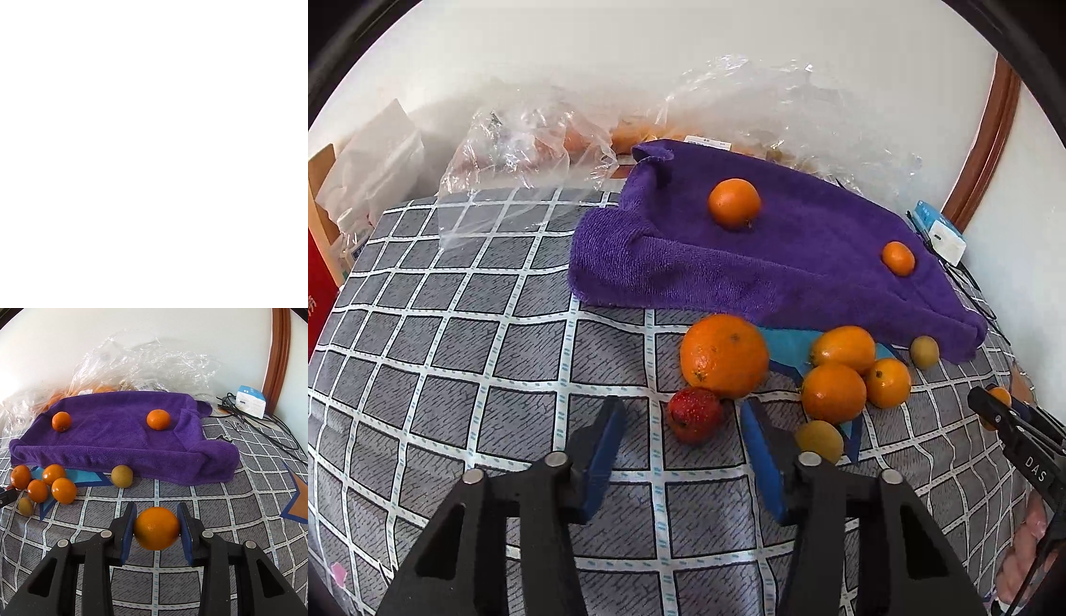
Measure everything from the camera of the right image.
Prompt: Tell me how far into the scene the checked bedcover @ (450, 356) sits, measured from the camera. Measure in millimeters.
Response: 119 mm

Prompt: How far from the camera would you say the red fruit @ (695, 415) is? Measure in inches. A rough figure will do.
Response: 4 in

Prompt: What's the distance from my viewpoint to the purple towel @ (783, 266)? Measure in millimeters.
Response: 150 mm

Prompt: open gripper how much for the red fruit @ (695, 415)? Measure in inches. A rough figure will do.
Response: 1 in

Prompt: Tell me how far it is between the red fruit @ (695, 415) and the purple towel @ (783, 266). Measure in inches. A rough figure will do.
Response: 4 in

